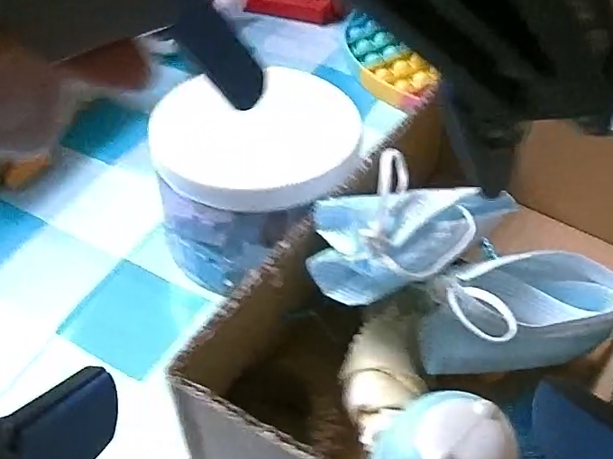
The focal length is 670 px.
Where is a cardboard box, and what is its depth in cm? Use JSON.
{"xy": [603, 201], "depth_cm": 34.2}
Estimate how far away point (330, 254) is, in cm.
25.5
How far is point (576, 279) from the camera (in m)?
0.258
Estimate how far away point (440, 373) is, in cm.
26.2
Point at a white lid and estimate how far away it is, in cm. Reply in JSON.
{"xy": [283, 152], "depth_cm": 29.5}
